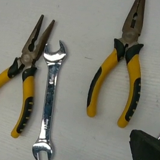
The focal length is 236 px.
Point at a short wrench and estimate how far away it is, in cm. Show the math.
Location: (48, 101)
Endpoints: (43, 151), (55, 51)
Span in the image = √((55 - 43)² + (151 - 51)²) = 101 px
Actual span ≈ 12.9 cm
Distance from the camera = focal length × actual span / span in the image = 236 × 12.9 / 101 = 30.1 cm
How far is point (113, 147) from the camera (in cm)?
27.9
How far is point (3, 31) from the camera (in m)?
0.332
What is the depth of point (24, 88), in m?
0.304
